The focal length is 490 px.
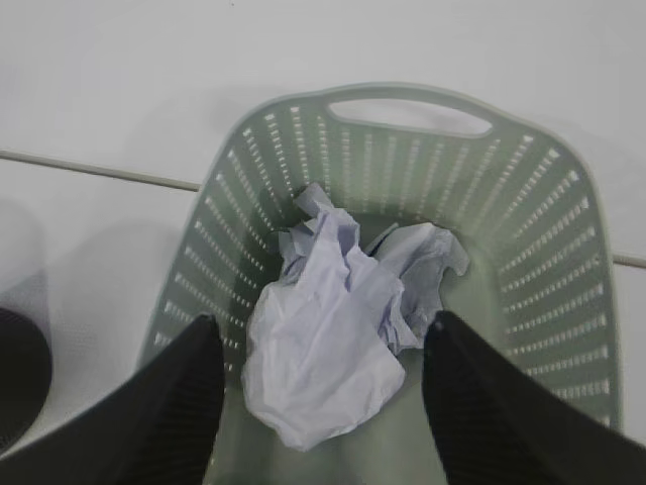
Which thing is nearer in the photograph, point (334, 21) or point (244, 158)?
point (244, 158)

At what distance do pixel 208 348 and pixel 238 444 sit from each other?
0.152m

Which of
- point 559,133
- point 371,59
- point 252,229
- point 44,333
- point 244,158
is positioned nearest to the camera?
point 244,158

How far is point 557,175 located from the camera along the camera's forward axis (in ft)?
0.640

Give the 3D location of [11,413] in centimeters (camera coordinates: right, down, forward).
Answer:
(-14.6, 8.9, 23.2)

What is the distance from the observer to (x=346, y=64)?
333mm

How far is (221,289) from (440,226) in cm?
11.9

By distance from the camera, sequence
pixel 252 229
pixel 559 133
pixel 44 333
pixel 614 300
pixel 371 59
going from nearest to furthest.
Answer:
1. pixel 614 300
2. pixel 252 229
3. pixel 44 333
4. pixel 559 133
5. pixel 371 59

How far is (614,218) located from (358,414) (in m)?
0.173

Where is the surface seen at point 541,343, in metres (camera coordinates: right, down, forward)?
(0.092, 0.051, 0.212)

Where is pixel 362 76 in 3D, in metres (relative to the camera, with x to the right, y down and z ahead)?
(0.025, -0.097, 0.328)

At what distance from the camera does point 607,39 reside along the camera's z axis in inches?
12.37

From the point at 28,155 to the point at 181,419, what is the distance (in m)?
0.295

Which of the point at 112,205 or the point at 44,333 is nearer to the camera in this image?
the point at 44,333

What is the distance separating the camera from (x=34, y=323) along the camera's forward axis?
0.271 meters

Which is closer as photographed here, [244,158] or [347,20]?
[244,158]

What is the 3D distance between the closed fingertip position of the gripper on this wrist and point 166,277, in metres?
0.079

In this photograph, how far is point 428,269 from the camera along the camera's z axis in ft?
0.818

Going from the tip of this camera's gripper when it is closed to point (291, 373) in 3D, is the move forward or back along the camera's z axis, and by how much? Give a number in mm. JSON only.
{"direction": "forward", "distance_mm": 79}

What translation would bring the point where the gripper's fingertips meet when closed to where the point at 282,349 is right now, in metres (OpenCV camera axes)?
(-0.016, 0.026, 0.081)

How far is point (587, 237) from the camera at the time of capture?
183 mm

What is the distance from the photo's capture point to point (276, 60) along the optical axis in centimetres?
33.9

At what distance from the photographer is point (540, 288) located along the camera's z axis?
217mm

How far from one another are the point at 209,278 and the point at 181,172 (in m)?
0.118

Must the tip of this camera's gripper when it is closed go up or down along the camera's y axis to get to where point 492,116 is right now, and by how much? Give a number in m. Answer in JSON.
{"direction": "up", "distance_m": 0.067}

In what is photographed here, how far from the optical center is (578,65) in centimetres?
31.0
